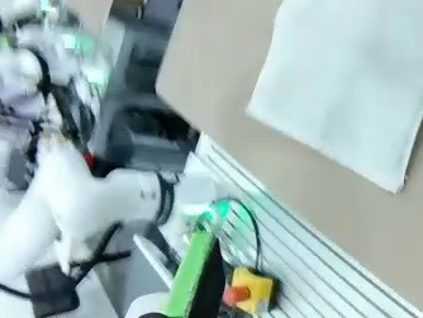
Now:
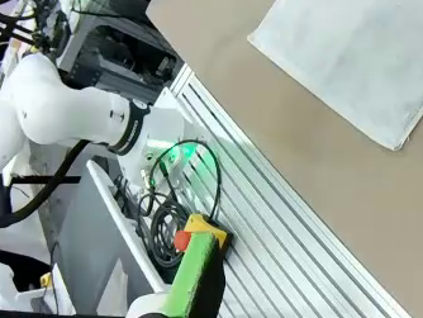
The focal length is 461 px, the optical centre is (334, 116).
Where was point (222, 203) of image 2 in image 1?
[263, 252]
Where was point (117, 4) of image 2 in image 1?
[133, 83]
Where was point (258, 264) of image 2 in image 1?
[307, 302]
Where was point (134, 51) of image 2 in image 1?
[163, 121]
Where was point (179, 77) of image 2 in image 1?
[200, 144]
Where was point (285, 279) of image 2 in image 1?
[335, 315]
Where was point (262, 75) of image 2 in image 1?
[268, 130]
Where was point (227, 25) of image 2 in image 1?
[227, 90]
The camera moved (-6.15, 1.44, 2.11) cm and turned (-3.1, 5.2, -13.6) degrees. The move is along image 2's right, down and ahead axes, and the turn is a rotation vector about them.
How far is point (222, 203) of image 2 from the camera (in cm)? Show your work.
In image 1: (263, 252)
Lens distortion: too large to triangulate
Estimated depth ≈ 89.2 cm
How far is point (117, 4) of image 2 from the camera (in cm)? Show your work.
In image 1: (133, 83)
Lens distortion: too large to triangulate
Estimated depth ≈ 192.0 cm
